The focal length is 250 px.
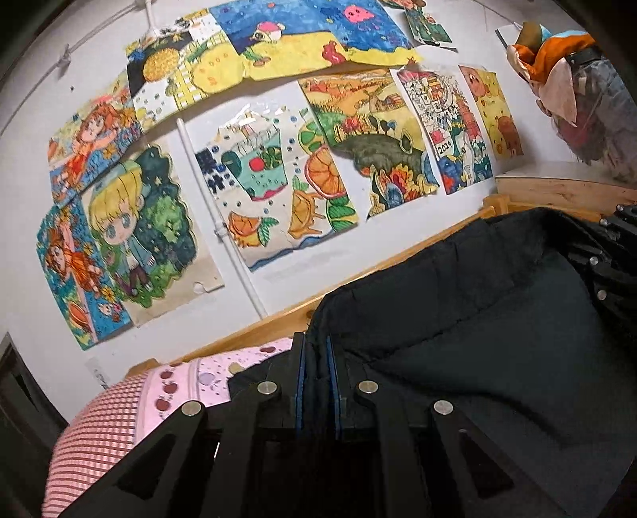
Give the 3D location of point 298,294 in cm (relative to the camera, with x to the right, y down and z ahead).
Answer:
(-3.3, 3.7, 53.1)

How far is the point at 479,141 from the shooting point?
0.546m

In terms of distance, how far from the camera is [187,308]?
47.9 centimetres

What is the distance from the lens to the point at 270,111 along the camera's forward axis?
0.420 meters

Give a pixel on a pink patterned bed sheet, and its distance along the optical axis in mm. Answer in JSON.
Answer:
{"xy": [191, 379], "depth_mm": 232}

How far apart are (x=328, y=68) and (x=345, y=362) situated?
0.606m

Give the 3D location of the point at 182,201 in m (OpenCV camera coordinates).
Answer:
(-0.263, -0.151, 0.427)

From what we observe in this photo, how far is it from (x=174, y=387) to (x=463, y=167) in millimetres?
796

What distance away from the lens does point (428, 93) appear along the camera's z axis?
47.8cm

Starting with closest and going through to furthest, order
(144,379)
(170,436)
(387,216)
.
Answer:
1. (170,436)
2. (144,379)
3. (387,216)

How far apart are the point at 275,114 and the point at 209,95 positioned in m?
0.150

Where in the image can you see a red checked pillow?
(100,422)

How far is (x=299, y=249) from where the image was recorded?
0.507 meters

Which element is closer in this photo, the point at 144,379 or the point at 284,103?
the point at 144,379

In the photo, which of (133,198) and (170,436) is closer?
(170,436)

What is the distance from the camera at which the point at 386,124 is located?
0.476 m

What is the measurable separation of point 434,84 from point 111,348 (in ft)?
3.709

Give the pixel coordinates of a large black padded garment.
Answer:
(458, 319)

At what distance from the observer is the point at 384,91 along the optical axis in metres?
0.456

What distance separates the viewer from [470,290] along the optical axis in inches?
5.21
